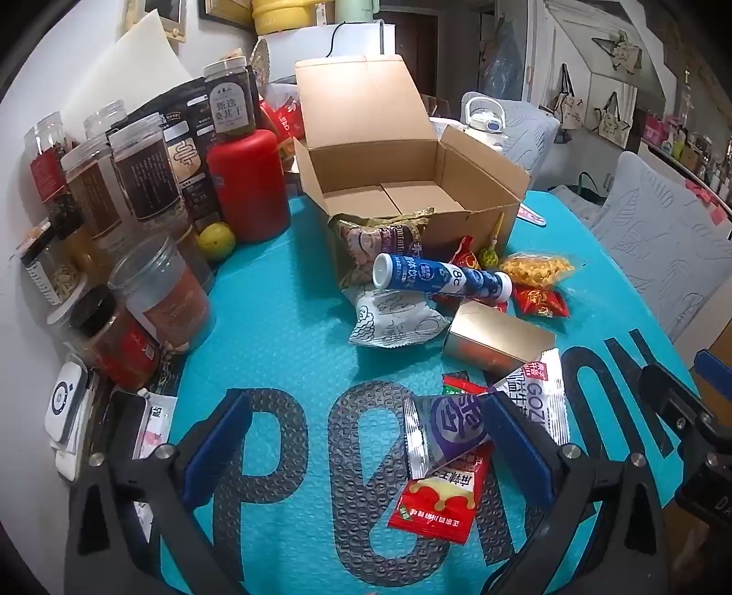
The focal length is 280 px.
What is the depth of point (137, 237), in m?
0.219
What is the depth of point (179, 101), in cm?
25.4
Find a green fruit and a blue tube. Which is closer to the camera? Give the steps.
Green fruit: pixel (217, 240), depth ≈ 33.9 cm
Blue tube: pixel (407, 273), depth ≈ 21.1 cm
Comparison: 21.1 < 33.9
Answer: blue tube
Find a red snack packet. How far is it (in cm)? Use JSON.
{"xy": [540, 302], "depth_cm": 26.2}
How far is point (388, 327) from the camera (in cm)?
22.3
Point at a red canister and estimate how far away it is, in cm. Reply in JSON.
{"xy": [245, 168], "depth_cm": 29.8}
